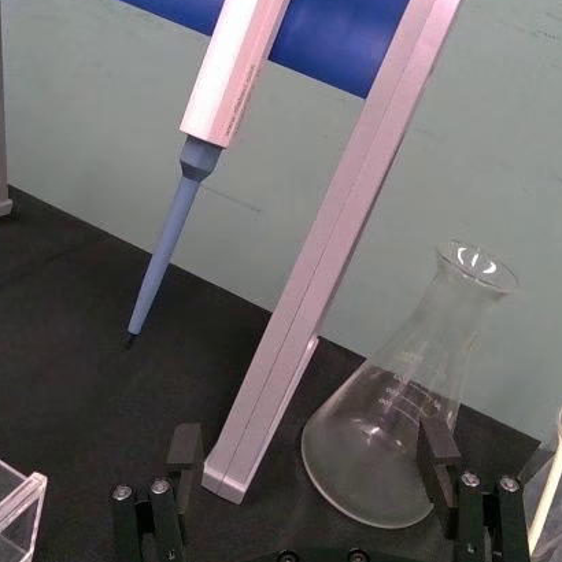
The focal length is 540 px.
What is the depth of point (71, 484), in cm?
25.7
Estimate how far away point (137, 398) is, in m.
0.320
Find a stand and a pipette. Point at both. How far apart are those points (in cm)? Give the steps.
Stand: pixel (355, 188), depth ≈ 24.5 cm
Pipette: pixel (247, 37), depth ≈ 22.6 cm
Difference across the image ≈ 7.8 cm
Depth difference = 24.5 - 22.6 = 1.9 cm
Straight-line distance = √(difference across the image² + depth difference²) = √(7.8² + 1.9²) = 8.0 cm
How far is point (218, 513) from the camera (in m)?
0.269
